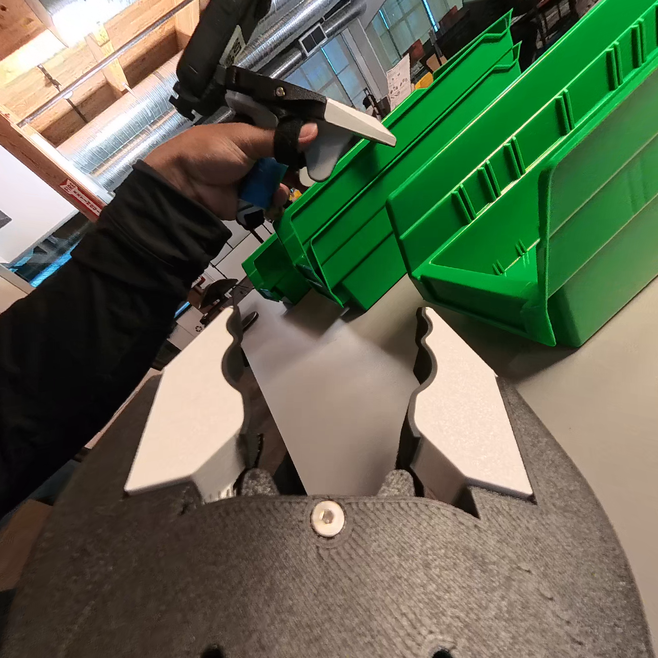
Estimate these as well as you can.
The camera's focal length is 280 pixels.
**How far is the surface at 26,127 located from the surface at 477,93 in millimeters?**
About 4779 mm

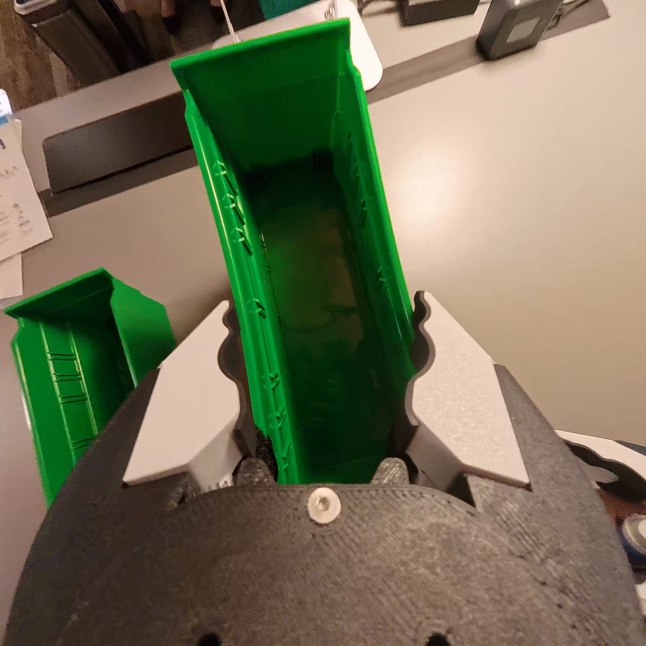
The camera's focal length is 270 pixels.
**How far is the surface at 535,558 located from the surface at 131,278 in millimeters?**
About 446 mm

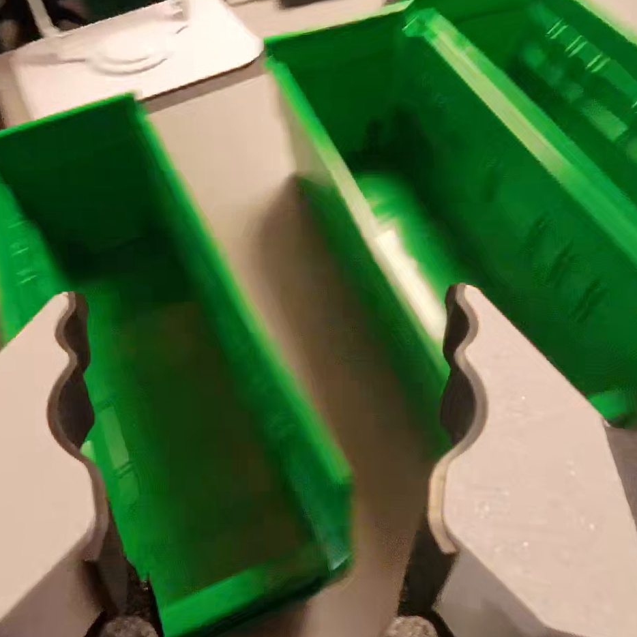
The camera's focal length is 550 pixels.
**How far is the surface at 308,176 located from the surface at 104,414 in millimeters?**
About 201 mm

